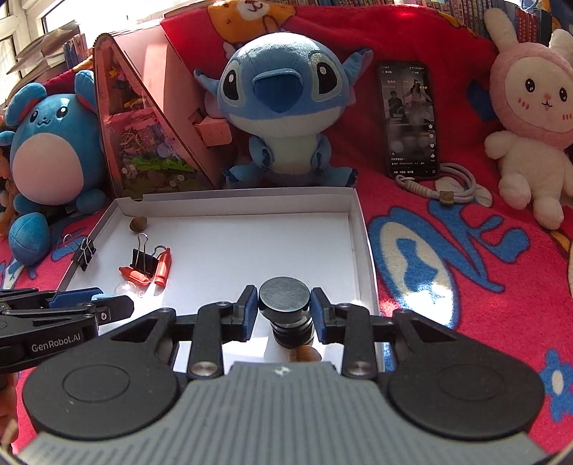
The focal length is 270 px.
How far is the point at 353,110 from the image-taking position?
32.8cm

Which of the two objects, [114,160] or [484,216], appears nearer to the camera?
[484,216]

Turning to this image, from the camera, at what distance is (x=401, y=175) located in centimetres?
32.9

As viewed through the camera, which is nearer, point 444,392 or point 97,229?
point 444,392

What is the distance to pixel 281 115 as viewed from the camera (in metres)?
0.25

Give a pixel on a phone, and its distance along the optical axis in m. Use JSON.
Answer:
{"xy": [408, 118], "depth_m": 0.308}

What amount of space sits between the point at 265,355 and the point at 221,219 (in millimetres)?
162

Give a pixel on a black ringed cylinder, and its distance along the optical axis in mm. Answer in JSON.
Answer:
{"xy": [293, 331], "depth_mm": 150}

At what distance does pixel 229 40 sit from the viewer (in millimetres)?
294

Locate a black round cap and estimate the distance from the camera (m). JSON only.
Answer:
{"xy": [284, 295], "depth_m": 0.139}

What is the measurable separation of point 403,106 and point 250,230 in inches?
10.07

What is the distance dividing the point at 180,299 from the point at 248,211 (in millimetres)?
121

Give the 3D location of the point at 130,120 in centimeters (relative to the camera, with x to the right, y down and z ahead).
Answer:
(-19.7, -13.9, 28.2)

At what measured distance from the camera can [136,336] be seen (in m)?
0.07

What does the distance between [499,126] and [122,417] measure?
0.48m

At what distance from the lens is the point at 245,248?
26.3 cm

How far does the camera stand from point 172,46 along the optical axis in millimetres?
284

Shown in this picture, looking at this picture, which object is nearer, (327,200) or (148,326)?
(148,326)

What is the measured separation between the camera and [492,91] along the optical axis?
0.25 meters

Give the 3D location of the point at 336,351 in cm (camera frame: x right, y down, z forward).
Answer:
(3.9, 9.2, 18.2)
